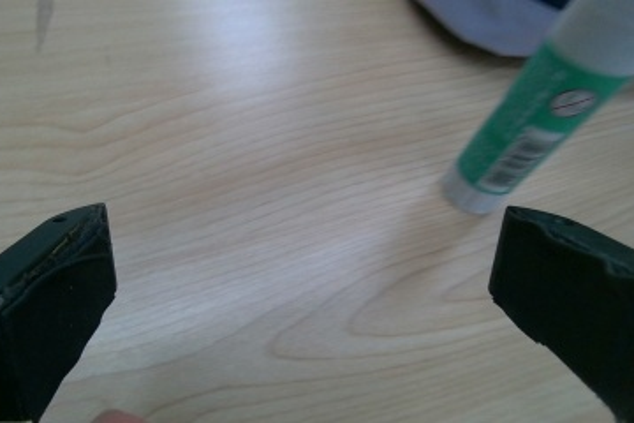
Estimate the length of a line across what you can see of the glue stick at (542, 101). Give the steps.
Physical size ≈ 2.3 cm
Opposite edges: (514, 81), (577, 126)
Size in the image = √((577 − 514)² + (126 − 81)²) = 77 px
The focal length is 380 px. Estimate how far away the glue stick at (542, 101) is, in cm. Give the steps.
Distance = focal length × physical size / size in the image = 380 × 2.3 / 77 = 11.4 cm
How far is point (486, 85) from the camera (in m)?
0.207
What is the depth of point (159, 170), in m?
0.167
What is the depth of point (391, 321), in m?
0.137
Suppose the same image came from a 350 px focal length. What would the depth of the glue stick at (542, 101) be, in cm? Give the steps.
Distance = focal length × physical size / size in the image = 350 × 2.3 / 77 = 10.5 cm
